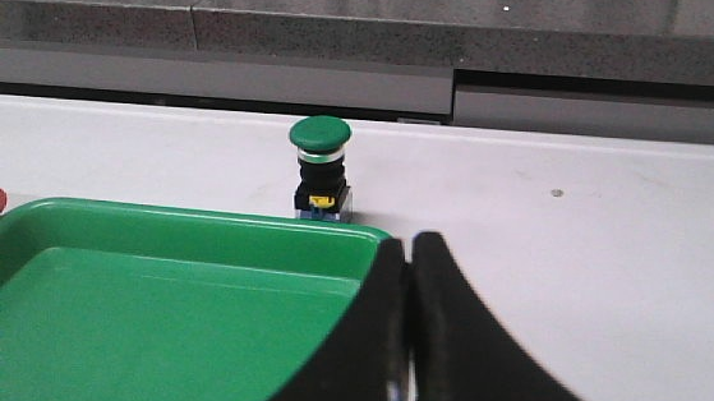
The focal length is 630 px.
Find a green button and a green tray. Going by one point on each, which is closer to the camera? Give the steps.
Green button: at (319, 133), depth ≈ 38.8 cm
Green tray: at (151, 318), depth ≈ 35.1 cm
Depths: 35.1 < 38.8
Answer: green tray
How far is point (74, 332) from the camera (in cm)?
34.0
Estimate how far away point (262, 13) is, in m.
0.531
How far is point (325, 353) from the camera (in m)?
0.076
